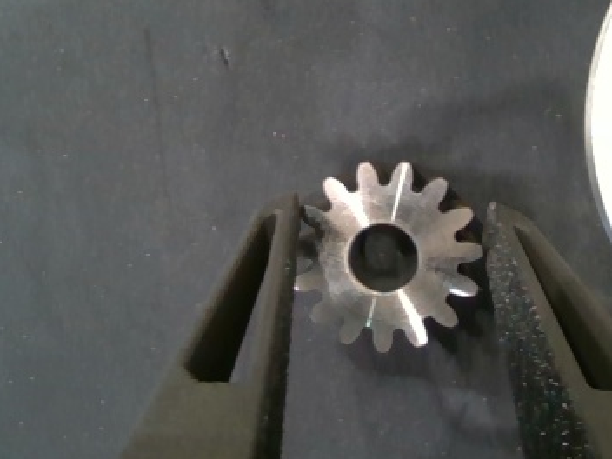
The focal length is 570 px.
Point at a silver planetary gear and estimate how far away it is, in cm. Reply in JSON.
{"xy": [385, 277], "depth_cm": 13.2}
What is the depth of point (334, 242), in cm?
12.7
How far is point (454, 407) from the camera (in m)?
0.152
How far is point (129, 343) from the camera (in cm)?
15.9
